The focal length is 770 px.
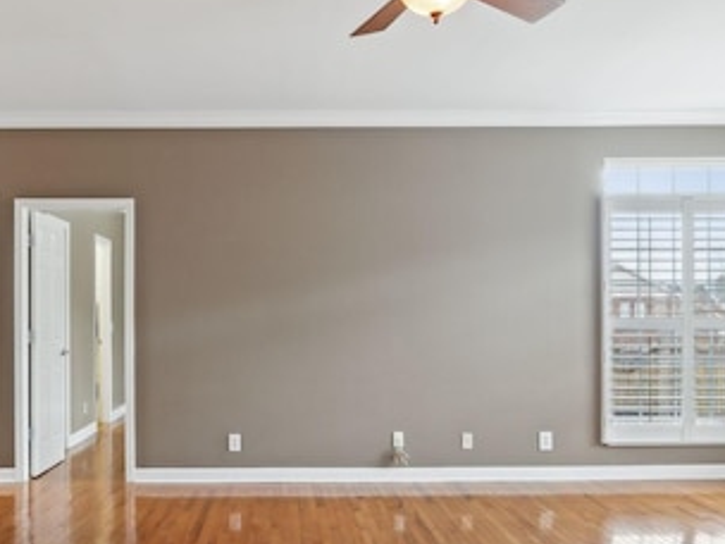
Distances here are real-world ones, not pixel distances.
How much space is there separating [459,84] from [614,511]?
2.88 m

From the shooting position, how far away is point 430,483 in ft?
18.5

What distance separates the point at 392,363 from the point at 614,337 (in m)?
1.63

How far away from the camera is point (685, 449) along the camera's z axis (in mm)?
5951

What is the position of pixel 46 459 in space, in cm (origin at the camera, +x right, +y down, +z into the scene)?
(-246, 146, 571)

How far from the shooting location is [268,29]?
4.01 meters

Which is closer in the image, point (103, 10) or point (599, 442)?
point (103, 10)

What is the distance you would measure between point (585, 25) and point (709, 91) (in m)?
1.81

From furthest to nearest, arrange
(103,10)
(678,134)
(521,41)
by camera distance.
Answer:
(678,134) → (521,41) → (103,10)

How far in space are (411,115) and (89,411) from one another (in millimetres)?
4315

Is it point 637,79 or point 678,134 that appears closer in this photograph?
point 637,79

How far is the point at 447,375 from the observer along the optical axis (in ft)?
19.0

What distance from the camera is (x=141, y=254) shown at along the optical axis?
5563mm

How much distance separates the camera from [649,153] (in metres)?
6.09

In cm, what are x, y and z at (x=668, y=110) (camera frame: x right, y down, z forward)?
(220, -116, 599)

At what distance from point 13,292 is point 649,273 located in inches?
184

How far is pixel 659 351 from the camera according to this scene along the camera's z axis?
231 inches

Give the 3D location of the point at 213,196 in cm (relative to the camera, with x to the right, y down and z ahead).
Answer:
(-112, -55, 567)

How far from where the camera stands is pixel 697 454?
5955 mm

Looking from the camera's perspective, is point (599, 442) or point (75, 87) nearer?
point (75, 87)

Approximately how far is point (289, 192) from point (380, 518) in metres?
2.45

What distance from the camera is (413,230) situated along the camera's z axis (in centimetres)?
584

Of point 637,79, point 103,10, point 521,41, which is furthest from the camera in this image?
point 637,79
